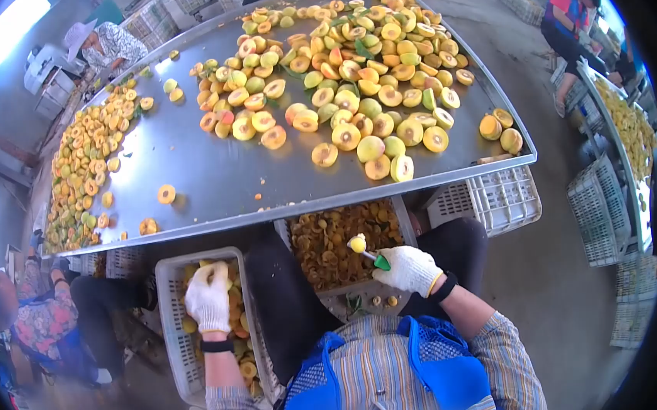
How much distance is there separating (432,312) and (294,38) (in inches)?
36.34

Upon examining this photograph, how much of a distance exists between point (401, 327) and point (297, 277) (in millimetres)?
235

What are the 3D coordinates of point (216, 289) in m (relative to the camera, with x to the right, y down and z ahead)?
(-0.198, 0.154, 0.373)

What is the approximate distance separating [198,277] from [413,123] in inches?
22.27

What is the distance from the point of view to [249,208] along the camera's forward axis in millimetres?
528

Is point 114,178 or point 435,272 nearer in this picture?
point 435,272

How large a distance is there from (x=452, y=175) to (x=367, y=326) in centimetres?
34.8

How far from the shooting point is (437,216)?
872 millimetres

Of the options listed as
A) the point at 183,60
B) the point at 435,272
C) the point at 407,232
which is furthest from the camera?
the point at 183,60

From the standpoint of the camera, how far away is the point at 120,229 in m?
0.57

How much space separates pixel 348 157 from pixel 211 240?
66.9cm

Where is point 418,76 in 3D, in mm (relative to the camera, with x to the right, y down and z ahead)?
(263, -361, 566)

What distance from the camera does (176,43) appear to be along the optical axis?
87.1 cm

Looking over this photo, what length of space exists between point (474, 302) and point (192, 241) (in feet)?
3.32

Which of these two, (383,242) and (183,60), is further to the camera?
(183,60)

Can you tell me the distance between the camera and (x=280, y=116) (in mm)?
615

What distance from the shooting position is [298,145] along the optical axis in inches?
23.35

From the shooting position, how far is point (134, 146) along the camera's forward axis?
661 mm

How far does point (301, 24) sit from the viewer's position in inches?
31.59

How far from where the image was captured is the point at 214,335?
1.075 ft

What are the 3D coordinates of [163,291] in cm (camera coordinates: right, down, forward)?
(-55.1, 30.2, 62.3)

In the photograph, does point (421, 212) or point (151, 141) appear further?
point (421, 212)

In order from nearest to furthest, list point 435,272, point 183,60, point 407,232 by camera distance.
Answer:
1. point 435,272
2. point 407,232
3. point 183,60
